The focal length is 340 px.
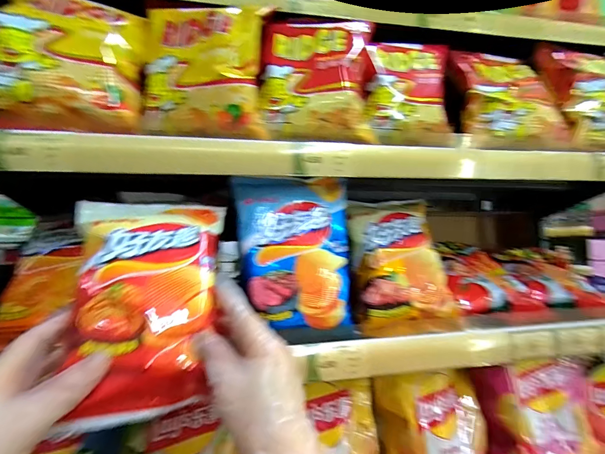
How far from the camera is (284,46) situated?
1.369 feet

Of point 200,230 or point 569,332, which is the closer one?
point 200,230

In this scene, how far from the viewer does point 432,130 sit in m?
0.418

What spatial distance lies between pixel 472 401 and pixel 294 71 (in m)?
0.473

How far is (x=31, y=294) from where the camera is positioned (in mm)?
398

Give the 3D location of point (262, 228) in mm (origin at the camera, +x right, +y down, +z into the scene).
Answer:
(-46, 1, 386)

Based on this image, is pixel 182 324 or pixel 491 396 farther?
pixel 491 396

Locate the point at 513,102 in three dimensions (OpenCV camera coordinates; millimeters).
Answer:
(271, -161, 435)

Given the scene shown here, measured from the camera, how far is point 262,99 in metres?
0.403

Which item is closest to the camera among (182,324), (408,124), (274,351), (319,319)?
(274,351)

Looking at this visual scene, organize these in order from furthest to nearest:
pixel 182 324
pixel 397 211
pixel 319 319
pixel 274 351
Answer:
1. pixel 397 211
2. pixel 319 319
3. pixel 182 324
4. pixel 274 351

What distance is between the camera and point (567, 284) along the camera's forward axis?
0.513 meters

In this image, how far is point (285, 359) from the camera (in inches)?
10.05

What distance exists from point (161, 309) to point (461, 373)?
399mm

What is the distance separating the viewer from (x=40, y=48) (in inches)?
13.11

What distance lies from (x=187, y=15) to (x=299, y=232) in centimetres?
28.1

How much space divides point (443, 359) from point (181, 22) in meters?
0.500

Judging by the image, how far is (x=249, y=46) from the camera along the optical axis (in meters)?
0.376

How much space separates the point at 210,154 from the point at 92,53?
160mm

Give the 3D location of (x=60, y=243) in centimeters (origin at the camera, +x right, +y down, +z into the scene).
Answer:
(-31.2, 2.1, 43.5)

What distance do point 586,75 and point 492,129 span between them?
19.1 centimetres

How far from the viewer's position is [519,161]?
0.412 meters
